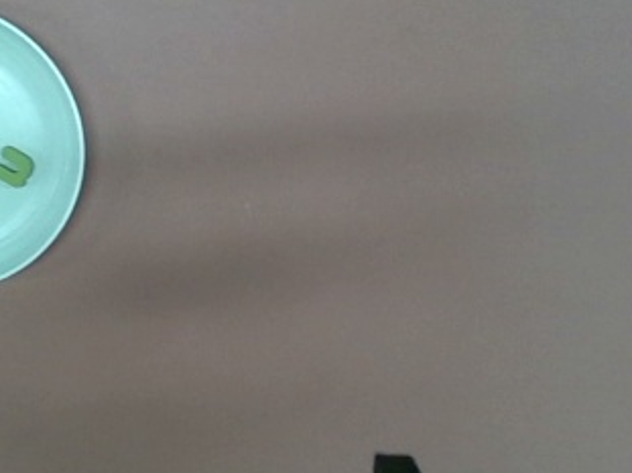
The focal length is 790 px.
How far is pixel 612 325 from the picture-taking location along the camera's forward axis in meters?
0.643

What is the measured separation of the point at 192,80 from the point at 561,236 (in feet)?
0.977

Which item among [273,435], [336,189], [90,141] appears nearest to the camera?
[90,141]

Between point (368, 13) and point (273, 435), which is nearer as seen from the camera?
point (368, 13)

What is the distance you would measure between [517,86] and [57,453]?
435 millimetres

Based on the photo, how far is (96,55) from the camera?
20.44 inches

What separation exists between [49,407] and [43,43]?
27.0 centimetres

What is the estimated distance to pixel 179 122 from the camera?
542 mm

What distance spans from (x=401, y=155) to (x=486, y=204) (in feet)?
0.245

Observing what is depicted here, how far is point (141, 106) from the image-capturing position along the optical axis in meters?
0.534

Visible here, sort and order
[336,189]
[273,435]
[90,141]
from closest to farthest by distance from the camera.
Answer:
[90,141], [336,189], [273,435]

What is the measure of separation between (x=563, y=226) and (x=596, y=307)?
7.1 centimetres

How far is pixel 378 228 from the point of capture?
1.931 ft

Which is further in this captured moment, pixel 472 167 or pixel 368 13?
pixel 472 167

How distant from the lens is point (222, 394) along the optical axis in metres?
0.600

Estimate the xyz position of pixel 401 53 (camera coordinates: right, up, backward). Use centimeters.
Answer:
(5.9, 12.9, -55.8)

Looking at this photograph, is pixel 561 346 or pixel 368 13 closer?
pixel 368 13

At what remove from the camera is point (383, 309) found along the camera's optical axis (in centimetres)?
60.6

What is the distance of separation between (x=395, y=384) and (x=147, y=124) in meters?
0.273

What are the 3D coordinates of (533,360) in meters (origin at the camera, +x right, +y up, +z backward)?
(0.163, -0.094, -0.639)

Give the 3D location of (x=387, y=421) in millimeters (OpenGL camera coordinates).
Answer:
(52, -141, -630)

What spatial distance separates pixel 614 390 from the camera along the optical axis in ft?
2.158

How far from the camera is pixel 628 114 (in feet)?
1.972
